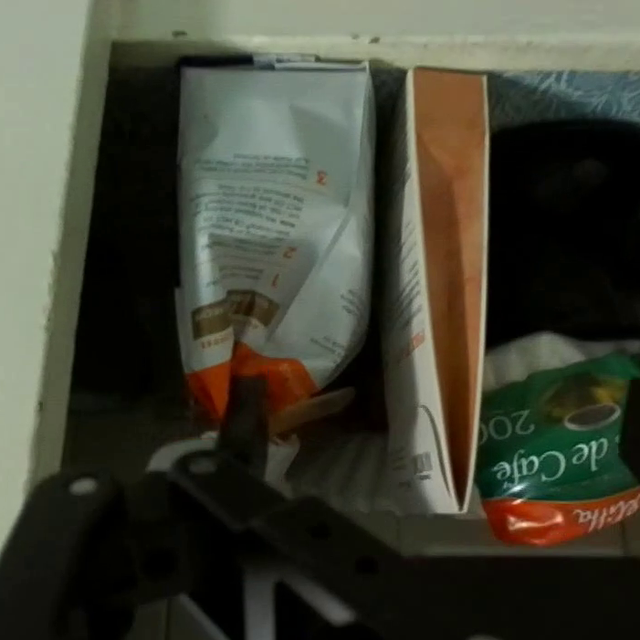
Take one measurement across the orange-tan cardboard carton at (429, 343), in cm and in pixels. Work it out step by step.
True span ≈ 16.1 cm
Endpoints: (426, 511), (436, 68)
Apparent span = √((436 - 426)² + (511 - 68)²) = 443 px
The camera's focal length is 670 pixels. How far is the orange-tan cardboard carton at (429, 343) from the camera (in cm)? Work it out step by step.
Distance from the camera = focal length × true span / apparent span = 670 × 16.1 / 443 = 24.3 cm
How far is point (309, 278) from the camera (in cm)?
23.4
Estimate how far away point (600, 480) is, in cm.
23.8
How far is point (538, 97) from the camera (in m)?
0.269
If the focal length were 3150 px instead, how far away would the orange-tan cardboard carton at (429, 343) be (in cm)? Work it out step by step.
Distance from the camera = focal length × true span / apparent span = 3150 × 16.1 / 443 = 114.5 cm
